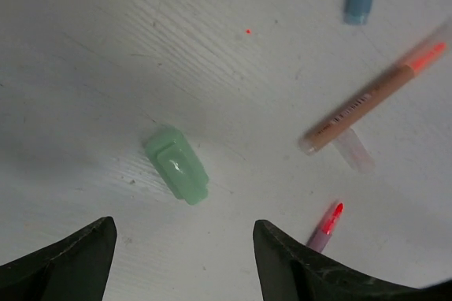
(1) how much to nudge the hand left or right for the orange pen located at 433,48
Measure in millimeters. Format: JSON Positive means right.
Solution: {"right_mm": 156}
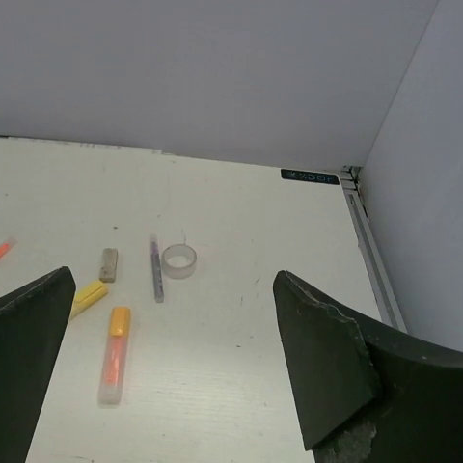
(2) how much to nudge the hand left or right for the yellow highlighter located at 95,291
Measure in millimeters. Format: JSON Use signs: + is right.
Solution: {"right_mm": -116}
